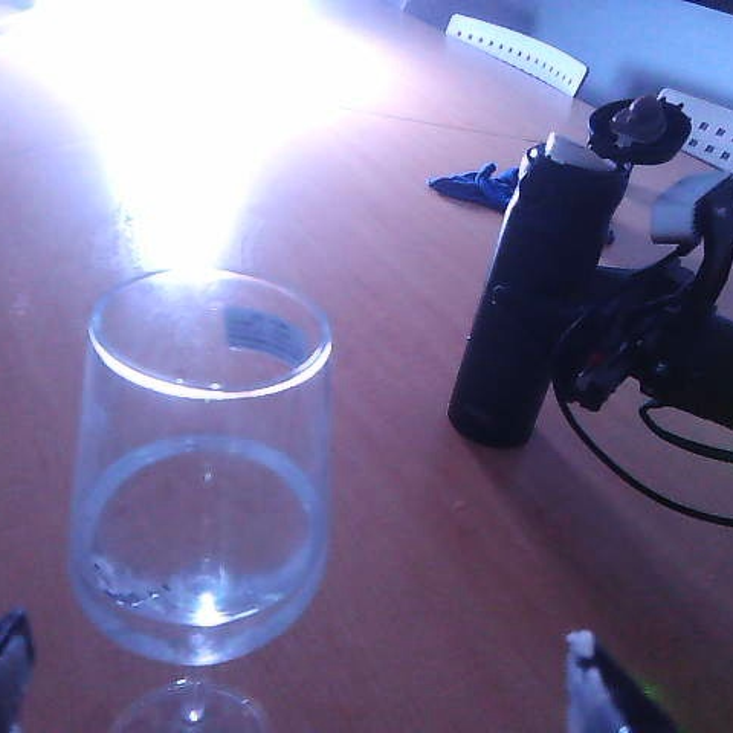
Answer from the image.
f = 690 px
range to the black thermos cup at 562,205 from gripper tips - 339 mm.
